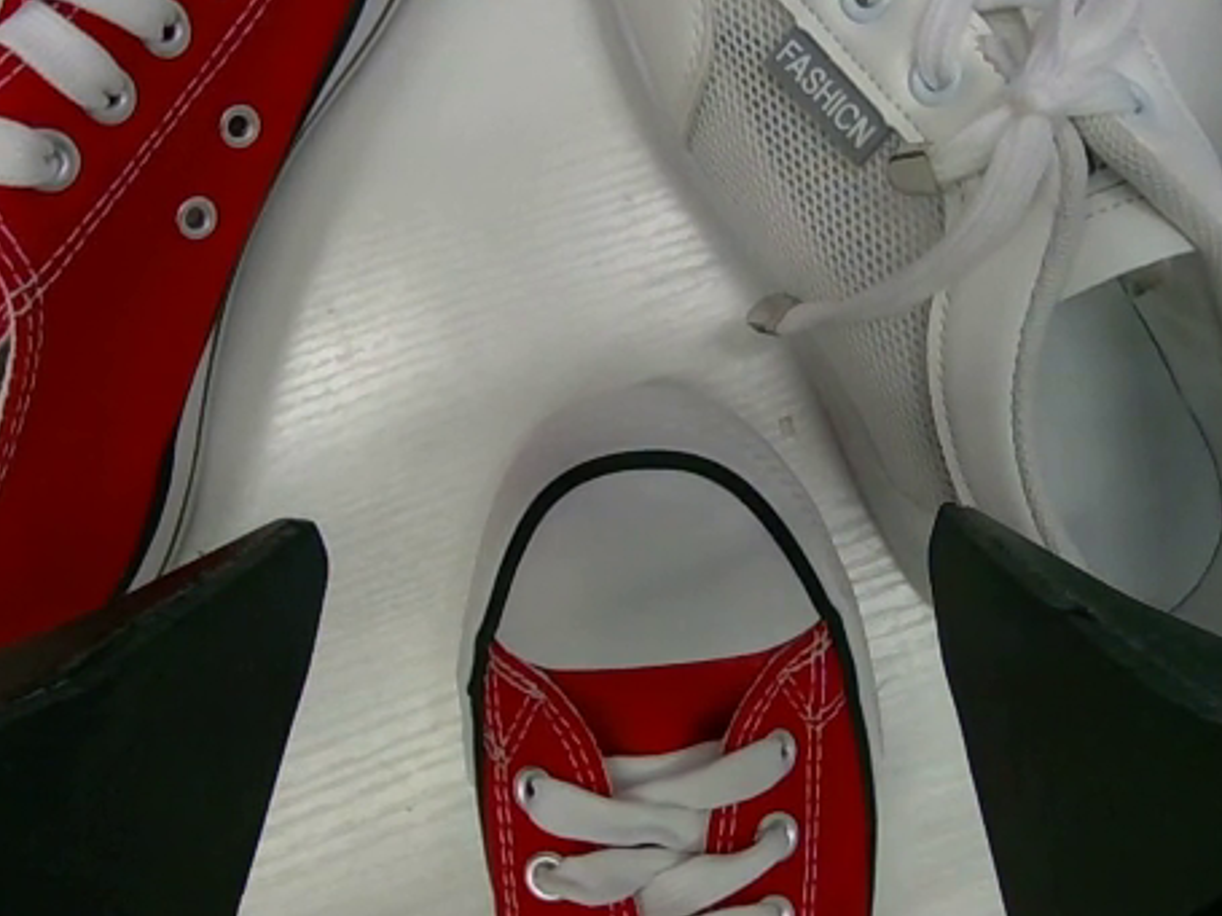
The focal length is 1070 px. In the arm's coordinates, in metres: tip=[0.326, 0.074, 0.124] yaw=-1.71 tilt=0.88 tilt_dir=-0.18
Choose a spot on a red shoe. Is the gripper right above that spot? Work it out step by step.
Red shoe: at (670, 689)
Where the gripper would land: (623, 503)
Error right in the picture ≈ 0.008 m
Error up in the picture ≈ -0.036 m
Picture right, in the arm's axes = (cos(yaw), sin(yaw)) = (cos(-1.71), sin(-1.71)) = (-0.139, -0.990)
Picture up, in the arm's axes = (-sin(yaw), cos(yaw)) = (0.990, -0.139)
Move = error right × picture right + error up × picture up = 0.008 × (-0.139, -0.990) + (-0.036) × (0.990, -0.139) = (-0.037, -0.003) m
Target = tip + move = (0.326, 0.074) + (-0.037, -0.003) = (0.289, 0.071) m
Distance to move = √((-0.037)² + (-0.003)²) = 0.037 m
Lined up (within 0.02 m)? 0.037 ≥ 0.02, so no
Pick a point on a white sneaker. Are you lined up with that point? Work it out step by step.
White sneaker: at (914, 98)
Where the gripper would land: (623, 503)
Error right in the picture ≈ 0.051 m
Error up in the picture ≈ 0.071 m
Picture right, in the arm's axes = (cos(yaw), sin(yaw)) = (cos(-1.71), sin(-1.71)) = (-0.139, -0.990)
Picture up, in the arm's axes = (-sin(yaw), cos(yaw)) = (0.990, -0.139)
Move = error right × picture right + error up × picture up = 0.051 × (-0.139, -0.990) + 0.071 × (0.990, -0.139) = (0.063, -0.060) m
Target = tip + move = (0.326, 0.074) + (0.063, -0.060) = (0.389, 0.014) m
Distance to move = √(0.063² + (-0.060)²) = 0.087 m
Lined up (within 0.02 m)? 0.087 ≥ 0.02, so no
